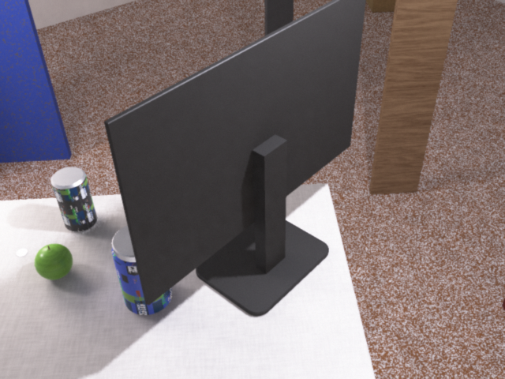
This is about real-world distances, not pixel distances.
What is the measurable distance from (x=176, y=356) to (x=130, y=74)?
2508mm

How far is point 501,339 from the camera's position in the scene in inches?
72.35

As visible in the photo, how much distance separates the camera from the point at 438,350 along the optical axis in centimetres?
181.2

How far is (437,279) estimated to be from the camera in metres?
2.035

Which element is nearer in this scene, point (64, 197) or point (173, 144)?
point (173, 144)

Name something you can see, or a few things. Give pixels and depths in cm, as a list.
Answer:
- can [74,199]: 110.6 cm

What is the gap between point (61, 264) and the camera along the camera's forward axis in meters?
1.037

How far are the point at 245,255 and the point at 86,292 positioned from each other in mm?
299

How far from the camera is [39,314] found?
1009 millimetres

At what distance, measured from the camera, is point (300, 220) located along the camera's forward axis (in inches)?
46.25

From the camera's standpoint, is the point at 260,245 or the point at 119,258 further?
the point at 260,245

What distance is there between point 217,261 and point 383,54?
8.348 ft

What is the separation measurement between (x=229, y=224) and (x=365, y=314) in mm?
1132

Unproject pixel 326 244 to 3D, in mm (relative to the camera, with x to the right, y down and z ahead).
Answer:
(142, 105, 1108)

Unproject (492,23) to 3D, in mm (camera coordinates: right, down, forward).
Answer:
(1498, -1036, 3594)

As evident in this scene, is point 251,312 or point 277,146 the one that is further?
point 251,312

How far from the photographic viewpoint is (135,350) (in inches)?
37.32

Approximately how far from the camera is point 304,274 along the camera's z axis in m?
1.053
